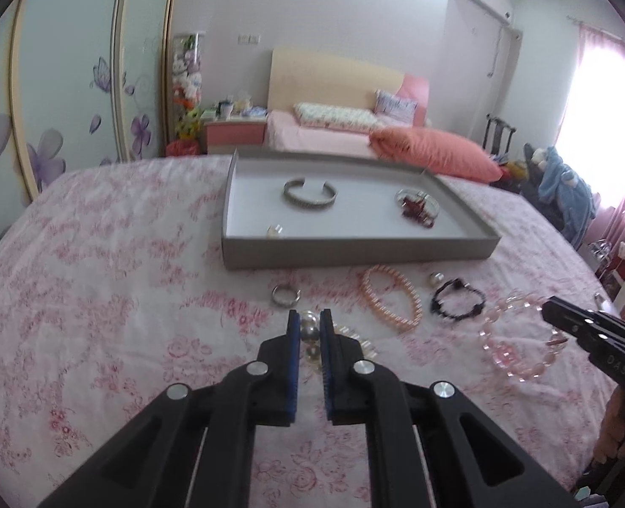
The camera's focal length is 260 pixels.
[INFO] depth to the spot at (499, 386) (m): 0.16
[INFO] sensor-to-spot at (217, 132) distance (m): 1.68
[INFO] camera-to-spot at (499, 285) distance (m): 0.25
